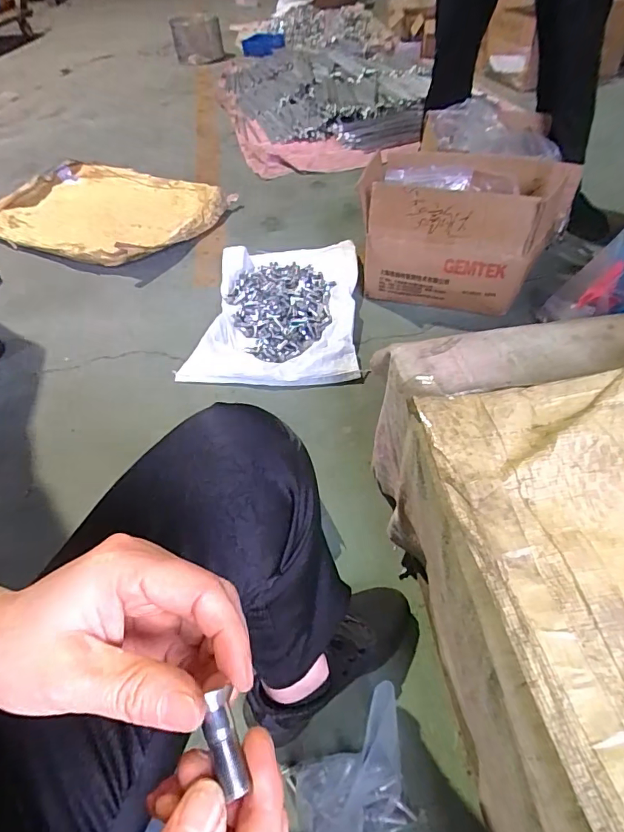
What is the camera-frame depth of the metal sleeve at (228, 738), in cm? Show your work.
Edges: (212, 690), (237, 801)
Actual size parallel to the image plane ≈ 4.1 cm
Size in the image = √((237 − 212)² + (801 − 690)²) = 114 px
Focal length ≈ 470 px
Distance = focal length × actual size ÷ size in the image = 470 × 4.1 ÷ 114 = 16.9 cm
